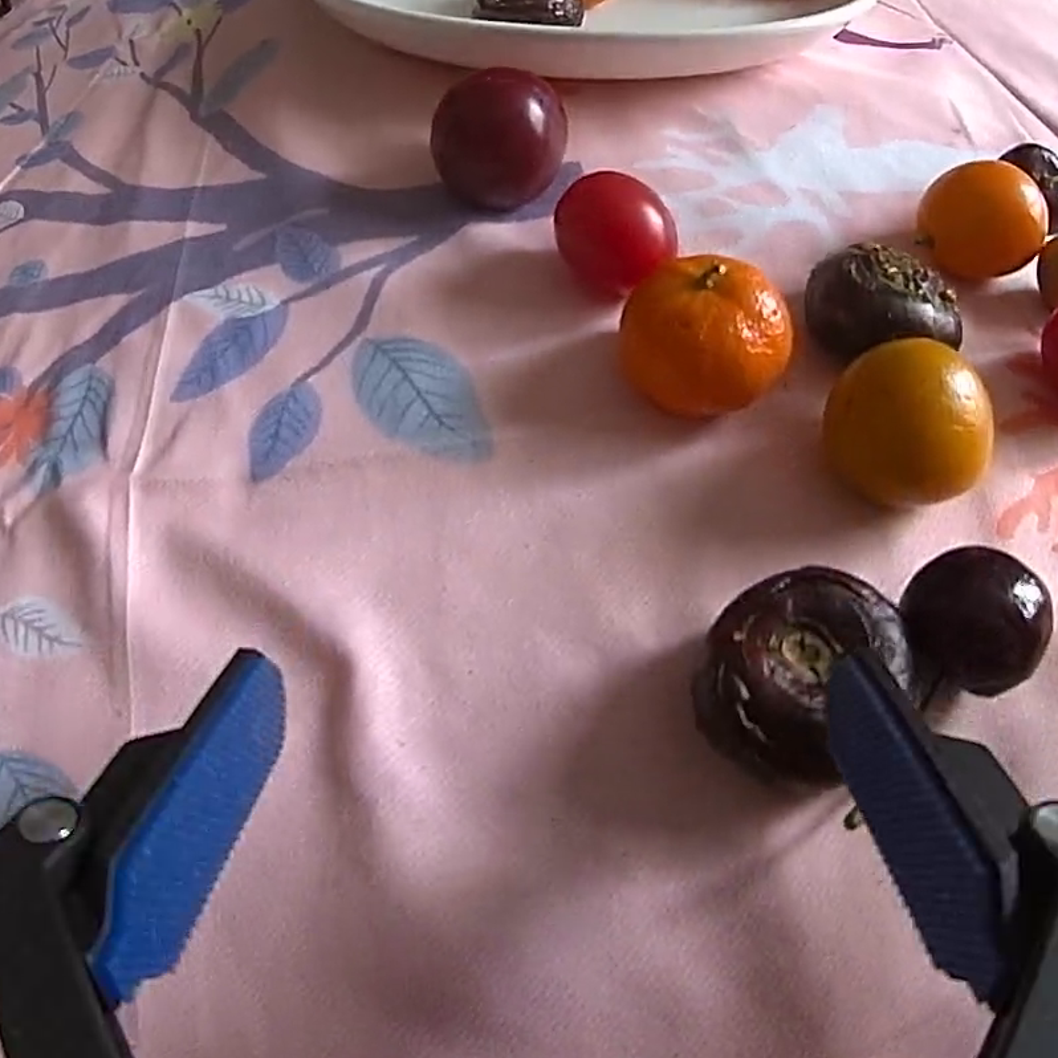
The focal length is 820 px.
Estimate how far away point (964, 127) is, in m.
0.266
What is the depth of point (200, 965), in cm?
11.3
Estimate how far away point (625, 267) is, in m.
0.196
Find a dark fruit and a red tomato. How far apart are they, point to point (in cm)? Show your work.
Dark fruit: pixel (776, 641), depth ≈ 13.4 cm
Red tomato: pixel (614, 228), depth ≈ 19.3 cm
Difference across the image ≈ 8.9 cm
Depth difference = 19.3 − 13.4 = 5.9 cm
Total distance = √(difference across the image² + depth difference²) = √(8.9² + 5.9²) = 10.7 cm
